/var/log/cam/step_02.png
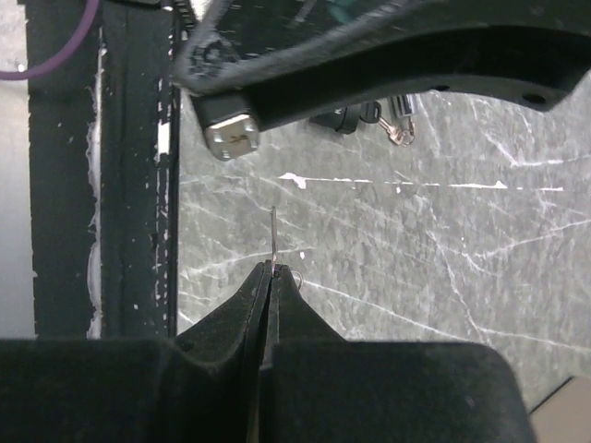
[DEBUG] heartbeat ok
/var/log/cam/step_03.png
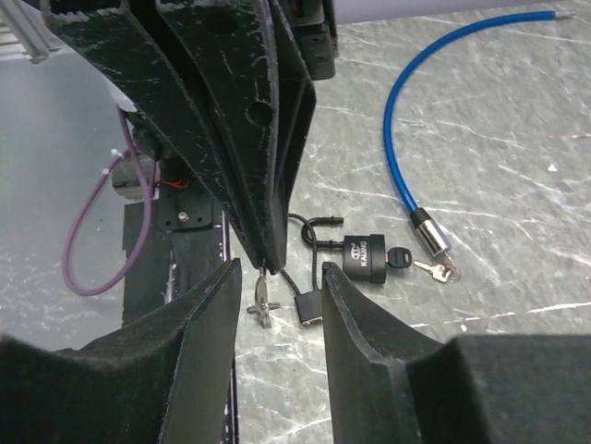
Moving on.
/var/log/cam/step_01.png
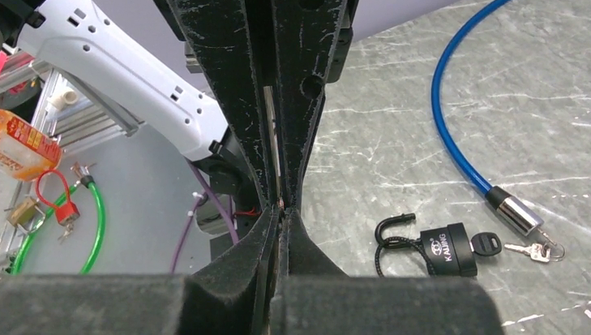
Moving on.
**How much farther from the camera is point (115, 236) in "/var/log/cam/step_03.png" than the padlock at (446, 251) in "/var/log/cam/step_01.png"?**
131mm

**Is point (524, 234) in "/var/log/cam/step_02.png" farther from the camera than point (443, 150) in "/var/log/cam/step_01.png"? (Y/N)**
Y

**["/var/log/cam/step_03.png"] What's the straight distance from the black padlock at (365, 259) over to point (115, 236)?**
311mm

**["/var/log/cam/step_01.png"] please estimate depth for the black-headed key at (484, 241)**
376mm

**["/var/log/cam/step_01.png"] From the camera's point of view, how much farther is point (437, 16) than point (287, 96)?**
495mm

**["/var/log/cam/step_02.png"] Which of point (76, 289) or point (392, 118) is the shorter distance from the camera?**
Point (76, 289)

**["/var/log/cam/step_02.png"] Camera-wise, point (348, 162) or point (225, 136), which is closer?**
Point (225, 136)

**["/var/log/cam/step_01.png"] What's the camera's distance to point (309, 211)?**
488mm

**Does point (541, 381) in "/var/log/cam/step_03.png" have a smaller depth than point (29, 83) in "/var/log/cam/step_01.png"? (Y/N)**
Y

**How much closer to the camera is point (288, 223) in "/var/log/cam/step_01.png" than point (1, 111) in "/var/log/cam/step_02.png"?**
207mm

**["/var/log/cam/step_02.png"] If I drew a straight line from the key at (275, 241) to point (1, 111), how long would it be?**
273mm

